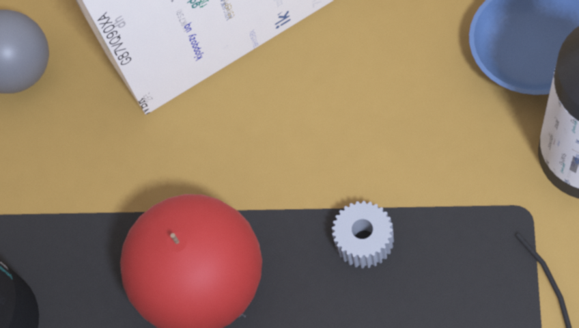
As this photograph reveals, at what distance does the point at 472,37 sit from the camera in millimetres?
656

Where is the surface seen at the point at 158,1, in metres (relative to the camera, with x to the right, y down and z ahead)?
(-0.077, -0.096, 0.599)

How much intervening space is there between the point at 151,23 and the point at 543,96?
0.833 ft

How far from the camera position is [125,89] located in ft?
2.284

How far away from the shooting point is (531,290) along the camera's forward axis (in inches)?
23.68

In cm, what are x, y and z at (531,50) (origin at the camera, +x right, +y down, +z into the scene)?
(15.9, -7.5, 66.4)

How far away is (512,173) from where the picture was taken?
2.081 ft

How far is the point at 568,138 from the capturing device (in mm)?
566

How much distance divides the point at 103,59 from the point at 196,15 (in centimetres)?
10.9

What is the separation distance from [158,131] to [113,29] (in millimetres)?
103

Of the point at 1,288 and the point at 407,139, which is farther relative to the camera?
the point at 407,139

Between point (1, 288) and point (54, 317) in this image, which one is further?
point (54, 317)

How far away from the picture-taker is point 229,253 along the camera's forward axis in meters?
0.563

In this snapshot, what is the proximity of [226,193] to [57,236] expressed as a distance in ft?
0.370

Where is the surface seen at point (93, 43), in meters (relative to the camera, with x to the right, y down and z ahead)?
(-0.139, -0.085, 0.715)

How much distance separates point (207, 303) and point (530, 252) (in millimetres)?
197

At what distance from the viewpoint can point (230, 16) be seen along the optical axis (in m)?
0.650

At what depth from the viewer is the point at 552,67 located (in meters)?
0.657

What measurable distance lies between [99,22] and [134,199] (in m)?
0.130

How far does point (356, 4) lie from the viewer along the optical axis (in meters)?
0.701
